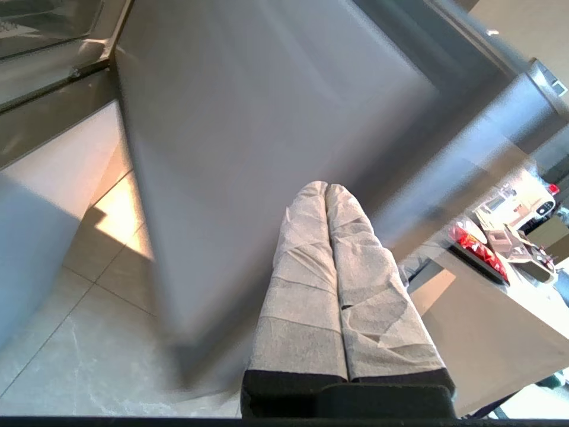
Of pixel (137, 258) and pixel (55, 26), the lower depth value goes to pixel (55, 26).
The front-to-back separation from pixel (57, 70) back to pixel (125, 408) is 0.49 meters.
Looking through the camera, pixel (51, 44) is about 0.62 meters away.
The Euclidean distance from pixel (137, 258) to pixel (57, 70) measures 0.86 meters.
